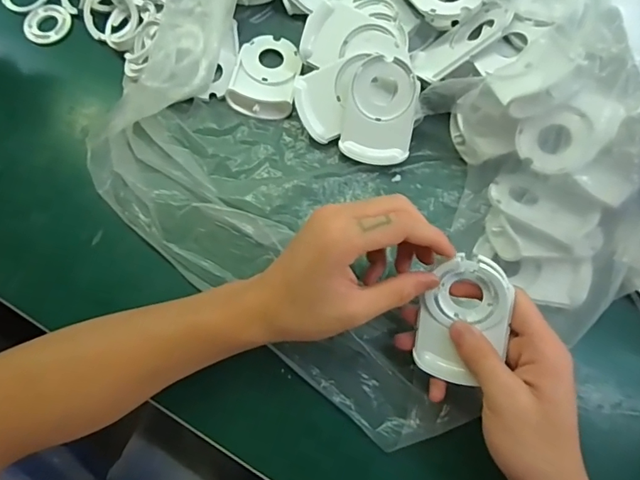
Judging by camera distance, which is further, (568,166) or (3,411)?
(568,166)

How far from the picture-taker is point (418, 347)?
12.40 inches

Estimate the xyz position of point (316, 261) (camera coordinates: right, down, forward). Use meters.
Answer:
(-0.002, 0.013, 0.267)

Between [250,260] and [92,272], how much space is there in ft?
0.430

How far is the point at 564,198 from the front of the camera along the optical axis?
14.27 inches

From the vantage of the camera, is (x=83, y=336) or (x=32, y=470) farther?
(x=32, y=470)

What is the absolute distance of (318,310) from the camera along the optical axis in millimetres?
280

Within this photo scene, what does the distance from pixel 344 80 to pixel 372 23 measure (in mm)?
53

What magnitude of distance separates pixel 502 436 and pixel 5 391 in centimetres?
31.1

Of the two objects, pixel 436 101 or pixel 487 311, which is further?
pixel 436 101

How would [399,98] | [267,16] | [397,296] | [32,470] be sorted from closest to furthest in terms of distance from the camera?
[397,296] < [399,98] < [267,16] < [32,470]

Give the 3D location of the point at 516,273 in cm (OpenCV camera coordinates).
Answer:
(15.5, 2.7, 36.4)

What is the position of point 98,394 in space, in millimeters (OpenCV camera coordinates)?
(-143, 100, 298)

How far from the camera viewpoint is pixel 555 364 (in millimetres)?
266

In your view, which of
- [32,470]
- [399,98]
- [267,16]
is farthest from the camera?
[32,470]

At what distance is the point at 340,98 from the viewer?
1.285 feet

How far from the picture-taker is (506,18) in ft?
1.152

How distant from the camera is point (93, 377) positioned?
0.969 ft

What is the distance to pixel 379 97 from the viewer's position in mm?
380

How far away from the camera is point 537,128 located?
13.73 inches

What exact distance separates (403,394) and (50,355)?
24.6 centimetres

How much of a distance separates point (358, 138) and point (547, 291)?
19.3 cm

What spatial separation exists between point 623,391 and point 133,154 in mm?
435
